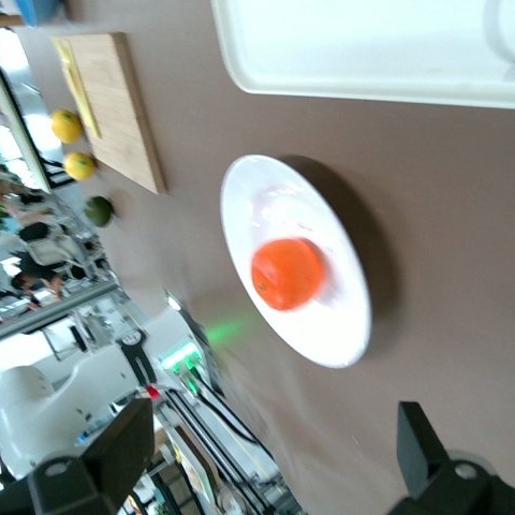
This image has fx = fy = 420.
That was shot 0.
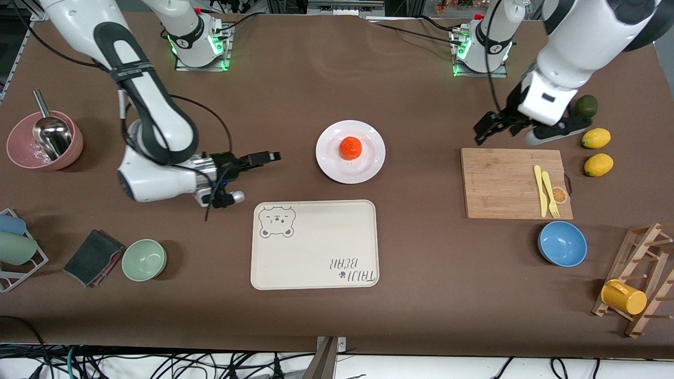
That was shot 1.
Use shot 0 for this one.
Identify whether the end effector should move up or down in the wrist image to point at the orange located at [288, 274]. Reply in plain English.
Aiming the end effector at the orange located at [288, 274] requires, in the camera image, a move up.
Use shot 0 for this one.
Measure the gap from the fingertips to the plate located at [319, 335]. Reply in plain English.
From the end effector fingertips to the plate located at [319, 335] it is 27 cm.
